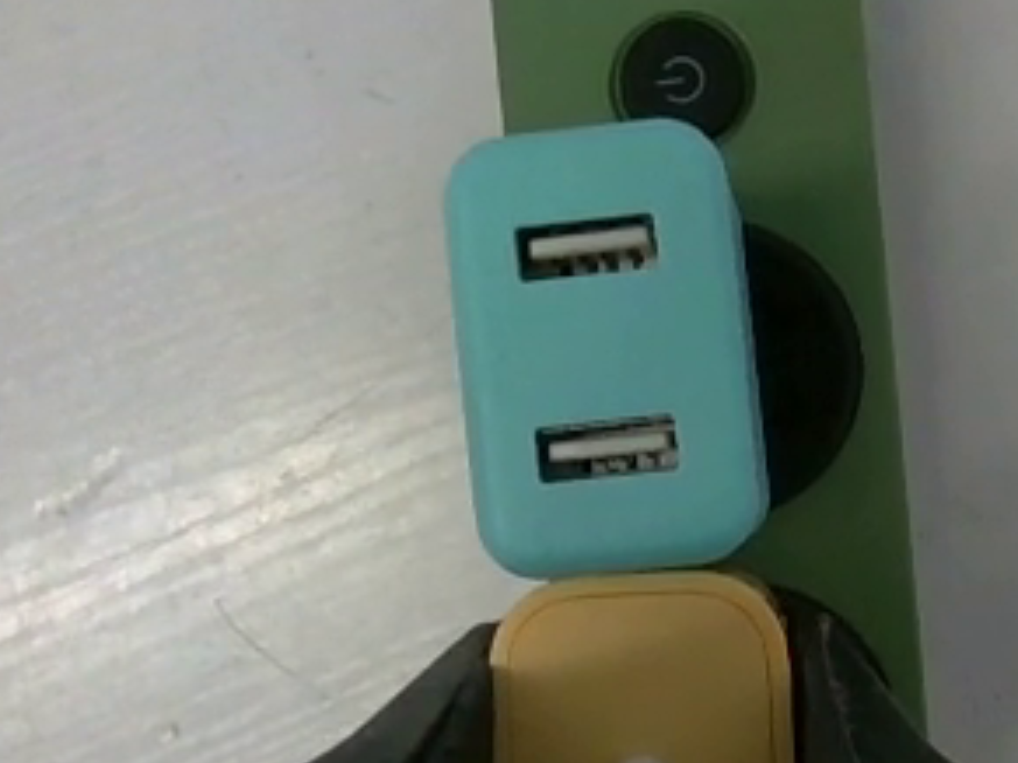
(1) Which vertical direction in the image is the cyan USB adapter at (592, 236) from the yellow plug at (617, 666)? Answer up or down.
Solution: Up
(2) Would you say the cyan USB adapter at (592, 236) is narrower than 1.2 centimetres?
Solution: No
